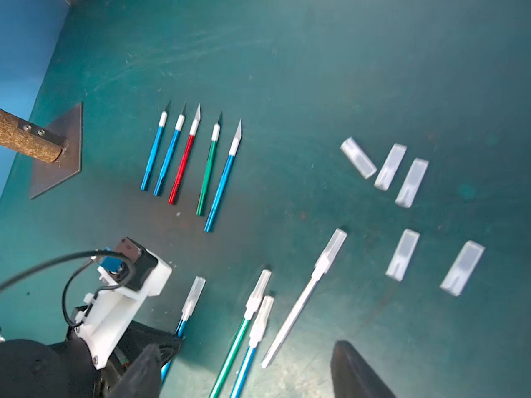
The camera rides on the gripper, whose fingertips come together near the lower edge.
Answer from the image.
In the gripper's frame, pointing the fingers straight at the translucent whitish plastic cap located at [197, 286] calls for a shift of 0.05 metres to the left and 0.14 metres down.
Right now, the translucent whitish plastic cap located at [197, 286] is 0.24 metres from the gripper tips.
